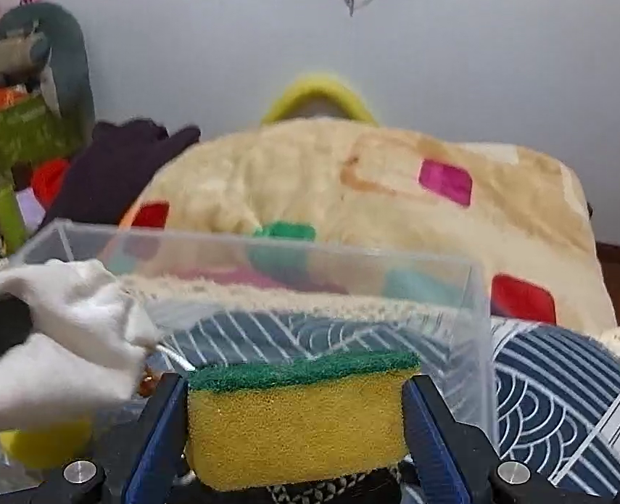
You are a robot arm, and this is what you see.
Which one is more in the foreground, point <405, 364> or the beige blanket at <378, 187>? Point <405, 364>
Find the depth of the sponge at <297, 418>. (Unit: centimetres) 11.0 cm
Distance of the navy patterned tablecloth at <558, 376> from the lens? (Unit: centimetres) 20.5 cm
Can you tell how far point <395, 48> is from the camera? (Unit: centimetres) 129.8 cm
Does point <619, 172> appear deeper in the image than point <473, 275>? Yes
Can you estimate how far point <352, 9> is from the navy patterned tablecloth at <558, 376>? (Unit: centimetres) 133.3 cm
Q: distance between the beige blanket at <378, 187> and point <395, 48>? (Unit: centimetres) 88.5 cm
